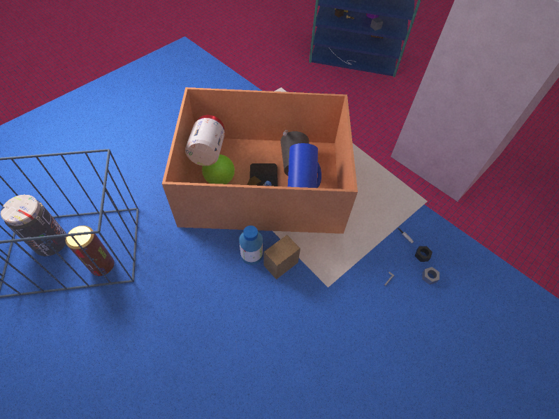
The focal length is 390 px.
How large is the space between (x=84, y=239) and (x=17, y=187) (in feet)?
1.24

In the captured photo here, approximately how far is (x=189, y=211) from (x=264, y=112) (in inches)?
13.19

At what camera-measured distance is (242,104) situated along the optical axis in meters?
0.99

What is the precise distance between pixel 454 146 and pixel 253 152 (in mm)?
1281

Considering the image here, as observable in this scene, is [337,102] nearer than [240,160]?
Yes

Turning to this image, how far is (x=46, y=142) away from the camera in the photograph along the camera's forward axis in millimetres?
1063

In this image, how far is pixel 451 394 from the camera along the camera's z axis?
0.74m

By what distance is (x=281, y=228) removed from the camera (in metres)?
0.92

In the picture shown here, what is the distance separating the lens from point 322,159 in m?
1.06

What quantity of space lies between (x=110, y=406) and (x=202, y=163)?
53.0 cm

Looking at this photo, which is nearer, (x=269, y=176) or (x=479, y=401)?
(x=479, y=401)

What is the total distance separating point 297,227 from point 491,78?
1221 millimetres

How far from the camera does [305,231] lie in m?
0.93

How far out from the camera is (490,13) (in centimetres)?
145.6

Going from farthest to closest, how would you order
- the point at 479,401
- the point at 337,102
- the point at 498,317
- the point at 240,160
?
the point at 240,160 → the point at 337,102 → the point at 498,317 → the point at 479,401

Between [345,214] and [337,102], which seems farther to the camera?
[337,102]

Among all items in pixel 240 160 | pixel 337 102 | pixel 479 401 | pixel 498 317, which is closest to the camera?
pixel 479 401

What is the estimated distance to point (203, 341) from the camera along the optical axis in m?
0.78

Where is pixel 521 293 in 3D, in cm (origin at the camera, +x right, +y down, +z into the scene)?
(54.1, 18.8, 86.4)

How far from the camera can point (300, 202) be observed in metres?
0.83

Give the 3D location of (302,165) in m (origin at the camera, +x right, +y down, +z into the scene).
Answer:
(0.054, -0.100, 0.890)

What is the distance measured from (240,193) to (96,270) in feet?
1.15

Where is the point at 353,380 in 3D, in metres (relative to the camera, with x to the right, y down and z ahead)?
(0.144, 0.333, 0.751)
